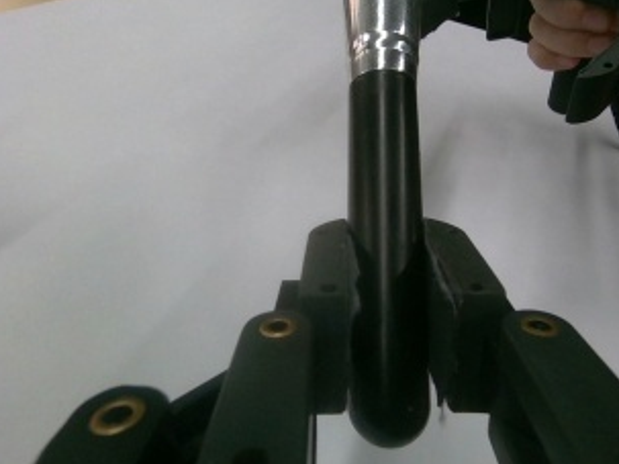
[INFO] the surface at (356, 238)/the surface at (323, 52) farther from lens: The surface at (323, 52)
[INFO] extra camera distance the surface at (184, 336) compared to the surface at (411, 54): 9.3 cm
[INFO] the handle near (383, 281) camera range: 8.6 cm
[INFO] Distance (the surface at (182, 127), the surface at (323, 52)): 17.4 cm
